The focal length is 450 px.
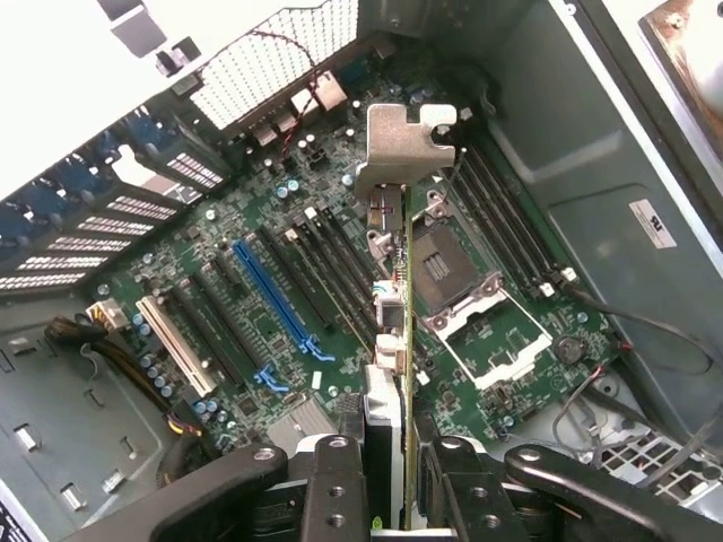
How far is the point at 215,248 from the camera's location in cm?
33.9

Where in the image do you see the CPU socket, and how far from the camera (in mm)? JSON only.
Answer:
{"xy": [463, 276], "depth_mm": 343}

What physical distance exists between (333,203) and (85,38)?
239mm

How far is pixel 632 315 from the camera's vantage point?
0.283m

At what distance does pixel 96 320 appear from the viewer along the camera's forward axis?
0.299m

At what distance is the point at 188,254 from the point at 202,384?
0.323 ft

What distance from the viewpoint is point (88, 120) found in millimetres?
187

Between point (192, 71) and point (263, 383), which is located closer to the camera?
point (192, 71)

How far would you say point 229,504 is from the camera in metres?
0.088

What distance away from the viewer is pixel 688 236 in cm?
22.2

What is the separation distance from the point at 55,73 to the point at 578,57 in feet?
1.233

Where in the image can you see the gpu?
[403,294]

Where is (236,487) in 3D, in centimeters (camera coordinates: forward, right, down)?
(8.9, -2.5, 4.2)

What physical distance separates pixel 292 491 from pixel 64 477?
199 millimetres

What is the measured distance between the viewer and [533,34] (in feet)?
0.770

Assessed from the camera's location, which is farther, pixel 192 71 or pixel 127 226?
pixel 127 226

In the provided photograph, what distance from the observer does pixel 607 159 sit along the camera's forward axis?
0.795 feet

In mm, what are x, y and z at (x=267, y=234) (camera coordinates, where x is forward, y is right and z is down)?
(331, -69, -31)

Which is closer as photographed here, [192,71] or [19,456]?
[192,71]
